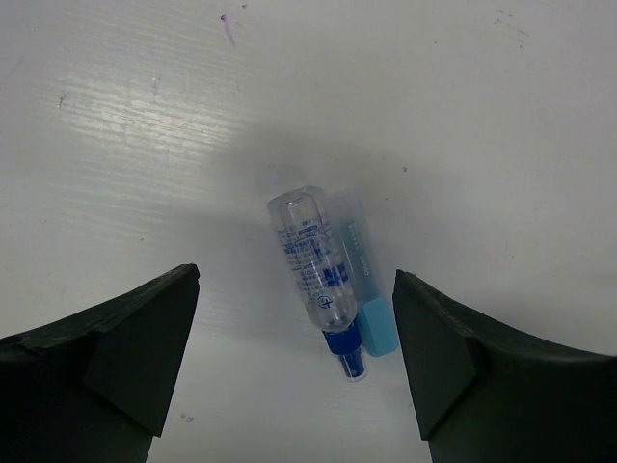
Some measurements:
Between the blue cap at [343, 340] and the pale blue marker stick at [363, 279], what's the distance? Report lengths in cm. Format: JSON
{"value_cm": 4.1}

Between point [507, 31] and point [595, 118], what's the distance? Report lengths in cm. Format: JSON
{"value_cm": 9.3}

Between point [208, 383] and point [353, 204], what's the distance? Report lengths in cm. Format: JSON
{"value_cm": 15.3}

Between point [275, 138] and point [265, 253], what's the distance? Report lengths in cm. Format: JSON
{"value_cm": 7.1}

Looking at this photo, what's the depth of the pale blue marker stick at [363, 279]? Report lengths in cm. Format: JSON
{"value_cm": 24.5}

What's the depth of the blue cap at [343, 340] in this frame? Report lengths in cm. Format: JSON
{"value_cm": 23.8}

how far away is point [275, 138] from the camera in this shot
Report lengths in cm. Format: JSON
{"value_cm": 22.9}

does the camera sit more than 14cm from point [208, 383]
Format: JSON
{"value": true}

